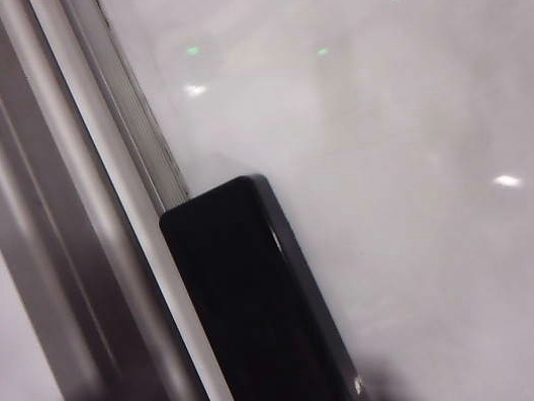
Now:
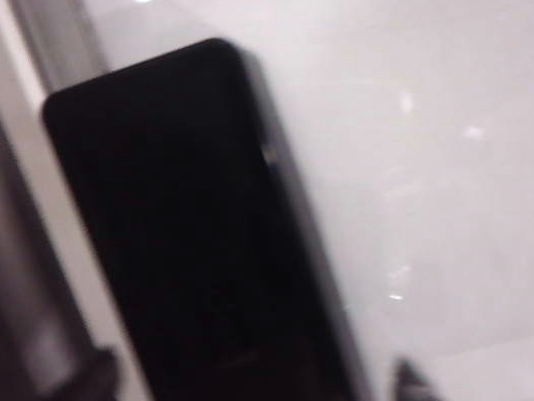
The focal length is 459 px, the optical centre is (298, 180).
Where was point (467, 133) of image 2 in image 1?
[392, 205]
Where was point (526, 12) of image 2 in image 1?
[412, 135]
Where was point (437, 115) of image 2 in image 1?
[373, 197]
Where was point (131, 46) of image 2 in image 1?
[200, 179]
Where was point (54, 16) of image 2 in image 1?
[158, 169]
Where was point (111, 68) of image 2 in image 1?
[191, 196]
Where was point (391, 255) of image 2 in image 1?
[361, 284]
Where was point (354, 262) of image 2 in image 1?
[339, 291]
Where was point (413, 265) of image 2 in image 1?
[375, 289]
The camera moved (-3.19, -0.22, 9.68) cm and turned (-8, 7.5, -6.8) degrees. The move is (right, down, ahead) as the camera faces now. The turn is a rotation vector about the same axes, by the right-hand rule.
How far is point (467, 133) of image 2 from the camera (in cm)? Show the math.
Same point in image 1: (392, 205)
Lens distortion: small
Corrected for the turn = (392, 205) rotated by (8, -7.5, 6.8) degrees = (331, 148)
Shift in x = 331 - 467 = -136 px
Pixels from centre = 331 - 298 = 33 px
Depth = (focal length × move right - pixels from centre × move ahead) / shift = (459 × (-3.19) - 33 × 9.68) / (-136) = (-1464.21 - 319.44) / (-136) = -1783.65 / (-136) = 13.1 cm
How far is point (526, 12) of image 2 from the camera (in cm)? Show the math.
Same point in image 1: (412, 135)
Lens distortion: small
Corrected for the turn = (412, 135) rotated by (8, -7.5, 6.8) degrees = (360, 81)
Shift in x = 360 - 526 = -166 px
Pixels from centre = 360 - 298 = 62 px
Depth = (focal length × move right - pixels from centre × move ahead) / shift = (459 × (-3.19) - 62 × 9.68) / (-166) = (-1464.21 - 600.16) / (-166) = -2064.37 / (-166) = 12.4 cm
